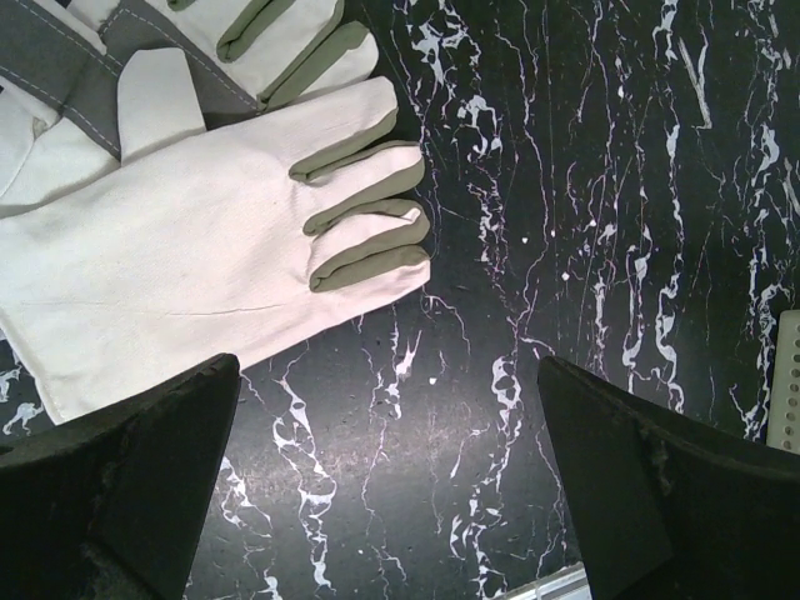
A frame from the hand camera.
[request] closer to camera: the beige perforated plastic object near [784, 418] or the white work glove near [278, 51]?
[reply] The white work glove.
